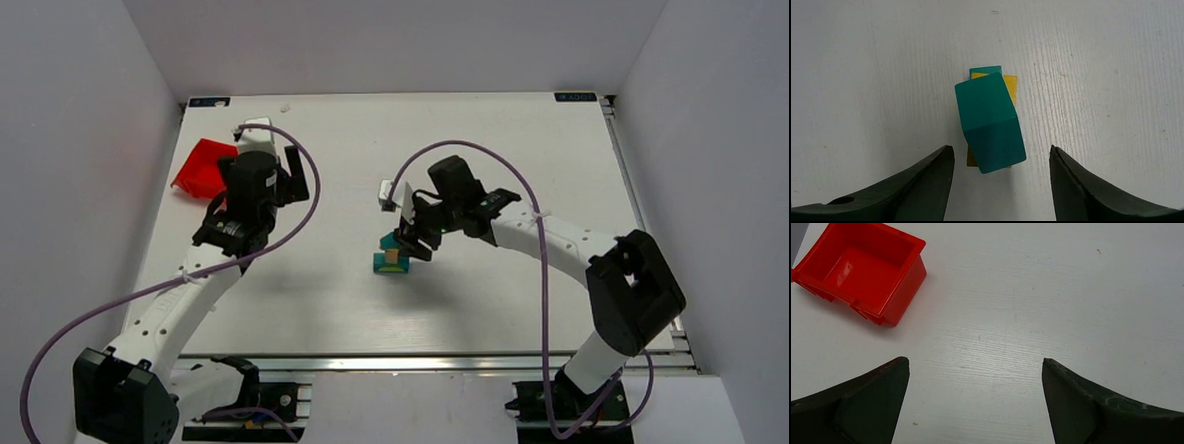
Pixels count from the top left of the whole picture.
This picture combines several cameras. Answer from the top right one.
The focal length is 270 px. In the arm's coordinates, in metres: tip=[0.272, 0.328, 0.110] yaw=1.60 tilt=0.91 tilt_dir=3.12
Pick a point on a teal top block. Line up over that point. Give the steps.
Teal top block: pixel (989, 129)
Spot straight below the gripper: (1001, 153)
Offset right in the image: about -0.006 m
Offset up in the image: about 0.013 m
Image right, in the arm's axes = (cos(yaw), sin(yaw)) = (cos(1.60), sin(1.60)) = (-0.029, 1.000)
Image up, in the arm's axes = (-sin(yaw), cos(yaw)) = (-1.000, -0.029)
Move = offset right * image right + offset up * image up = -0.006 * (-0.029, 1.000) + 0.013 * (-1.000, -0.029) = (-0.013, -0.006) m
Goal = tip + move = (0.272, 0.328) + (-0.013, -0.006) = (0.259, 0.322) m
Distance to move = sqrt((-0.013)^2 + (-0.006)^2) = 0.014 m
Lined up before the move (within 0.02 m)? 0.014 < 0.02, so yes
